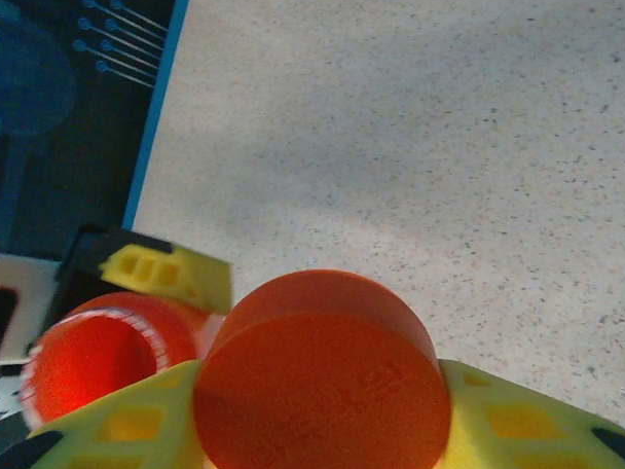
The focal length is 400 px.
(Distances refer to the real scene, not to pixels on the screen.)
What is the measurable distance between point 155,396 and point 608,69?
31.9cm

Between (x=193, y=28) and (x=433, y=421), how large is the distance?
0.76 m

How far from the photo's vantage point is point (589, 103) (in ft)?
0.86

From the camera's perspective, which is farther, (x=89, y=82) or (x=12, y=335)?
(x=89, y=82)

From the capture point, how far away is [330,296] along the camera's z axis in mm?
74

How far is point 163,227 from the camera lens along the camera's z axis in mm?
655

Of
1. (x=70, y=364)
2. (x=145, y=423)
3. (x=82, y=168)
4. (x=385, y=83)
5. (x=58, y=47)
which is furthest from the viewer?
(x=82, y=168)

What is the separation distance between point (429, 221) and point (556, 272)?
0.10 metres

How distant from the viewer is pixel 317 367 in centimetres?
7.2

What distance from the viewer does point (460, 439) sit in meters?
0.07

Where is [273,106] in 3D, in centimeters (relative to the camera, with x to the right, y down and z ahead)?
(-4.8, -15.8, 49.9)

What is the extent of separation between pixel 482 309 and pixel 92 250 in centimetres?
25.5

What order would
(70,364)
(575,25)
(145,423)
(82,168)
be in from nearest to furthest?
(145,423), (70,364), (575,25), (82,168)

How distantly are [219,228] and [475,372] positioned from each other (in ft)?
1.60

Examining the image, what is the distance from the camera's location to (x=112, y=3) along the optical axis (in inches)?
27.73

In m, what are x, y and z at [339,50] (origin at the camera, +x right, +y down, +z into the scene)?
(0.029, -0.197, 0.432)

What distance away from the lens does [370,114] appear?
390mm

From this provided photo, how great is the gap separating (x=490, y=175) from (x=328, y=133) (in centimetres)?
18.3

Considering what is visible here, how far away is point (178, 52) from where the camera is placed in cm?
71.4

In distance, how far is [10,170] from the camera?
0.66m

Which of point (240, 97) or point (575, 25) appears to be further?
point (240, 97)

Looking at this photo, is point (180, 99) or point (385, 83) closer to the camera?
point (385, 83)

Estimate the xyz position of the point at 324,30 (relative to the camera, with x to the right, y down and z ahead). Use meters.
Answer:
(0.013, -0.231, 0.453)
